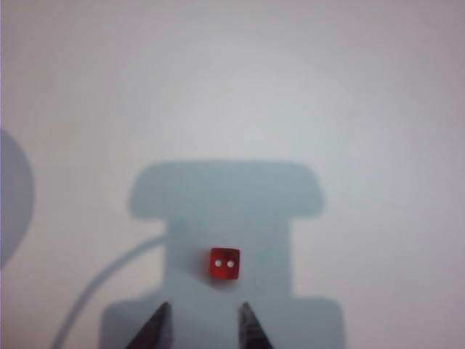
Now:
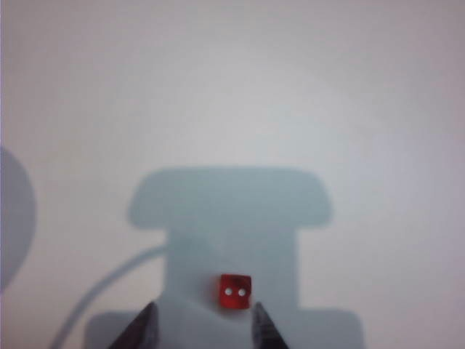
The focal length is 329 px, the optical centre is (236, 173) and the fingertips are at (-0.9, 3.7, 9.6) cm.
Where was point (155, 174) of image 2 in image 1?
[154, 167]
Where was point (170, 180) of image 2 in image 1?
[167, 172]
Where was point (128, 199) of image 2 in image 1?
[128, 191]
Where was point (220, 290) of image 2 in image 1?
[211, 262]
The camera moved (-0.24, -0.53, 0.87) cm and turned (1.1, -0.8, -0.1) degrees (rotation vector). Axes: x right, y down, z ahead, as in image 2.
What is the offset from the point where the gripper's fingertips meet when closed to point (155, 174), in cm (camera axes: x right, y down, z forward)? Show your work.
Match in image 1: (154, 167)
Lens distortion: small
Corrected for the turn = (154, 167) rotated by (-1.1, 0.8, 0.1) degrees = (159, 173)
Shift in x = 159 - 155 = 4 px, too small to triangulate
Depth ≈ 14.8 cm
Right of the camera = (x - centre x) * depth / focal length = (155 - 236) * 14.8 / 329 = -3.6 cm
Down from the camera = (y - centre y) * depth / focal length = (174 - 173) * 14.8 / 329 = 0.0 cm
From the fingertips = (right, down, depth) - fingertips = (-3.6, 0.0, 14.8) - (-0.9, 3.7, 9.6) = (-2.7, -3.7, 5.2) cm
Would closing now pinch that exact spot? no
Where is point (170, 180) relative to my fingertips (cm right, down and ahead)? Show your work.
Match in image 1: (167, 172)
Lens distortion: small
Corrected for the turn = (167, 172) rotated by (-1.1, 0.8, 0.1) degrees = (172, 178)
Shift in x = 172 - 170 = 2 px, too small to triangulate
Depth ≈ 14.7 cm
Right of the camera = (x - centre x) * depth / focal length = (170 - 236) * 14.7 / 329 = -2.9 cm
Down from the camera = (y - centre y) * depth / focal length = (180 - 173) * 14.7 / 329 = 0.3 cm
From the fingertips = (right, down, depth) - fingertips = (-2.9, 0.3, 14.7) - (-0.9, 3.7, 9.6) = (-2.0, -3.4, 5.1) cm
Would closing now pinch that exact spot? no
